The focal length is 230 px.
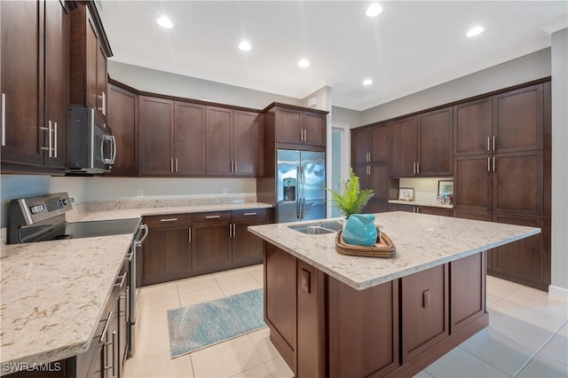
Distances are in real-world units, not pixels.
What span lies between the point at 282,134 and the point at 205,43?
1616 mm

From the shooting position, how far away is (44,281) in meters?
0.94

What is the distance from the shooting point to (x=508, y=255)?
10.0 feet

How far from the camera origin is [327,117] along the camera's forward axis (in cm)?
429

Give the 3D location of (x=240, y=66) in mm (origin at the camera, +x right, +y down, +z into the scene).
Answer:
(-693, -1939, 3684)

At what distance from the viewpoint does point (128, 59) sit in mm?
3363

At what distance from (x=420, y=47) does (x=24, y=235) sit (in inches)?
178

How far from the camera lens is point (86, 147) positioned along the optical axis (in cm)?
168

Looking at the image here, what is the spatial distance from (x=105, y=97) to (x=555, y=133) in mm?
4784

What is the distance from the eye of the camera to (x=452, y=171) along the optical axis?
3.63 meters

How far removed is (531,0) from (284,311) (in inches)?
148

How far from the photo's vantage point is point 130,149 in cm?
316

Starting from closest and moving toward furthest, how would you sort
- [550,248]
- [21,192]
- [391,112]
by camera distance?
[21,192], [550,248], [391,112]

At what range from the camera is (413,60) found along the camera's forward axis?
3.58m

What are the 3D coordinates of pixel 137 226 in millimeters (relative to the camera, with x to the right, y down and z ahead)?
(-1312, 337, 2086)

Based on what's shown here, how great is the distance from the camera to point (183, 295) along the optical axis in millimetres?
2773

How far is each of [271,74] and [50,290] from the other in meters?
3.95

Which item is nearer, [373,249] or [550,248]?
[373,249]

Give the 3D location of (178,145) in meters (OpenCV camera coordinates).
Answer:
(-1.57, -0.64, 3.49)

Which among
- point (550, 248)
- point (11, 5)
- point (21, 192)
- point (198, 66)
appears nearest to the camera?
point (11, 5)

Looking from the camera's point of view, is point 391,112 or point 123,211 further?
point 391,112

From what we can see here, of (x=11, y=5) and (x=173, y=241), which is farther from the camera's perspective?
(x=173, y=241)

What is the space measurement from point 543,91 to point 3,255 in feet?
16.5
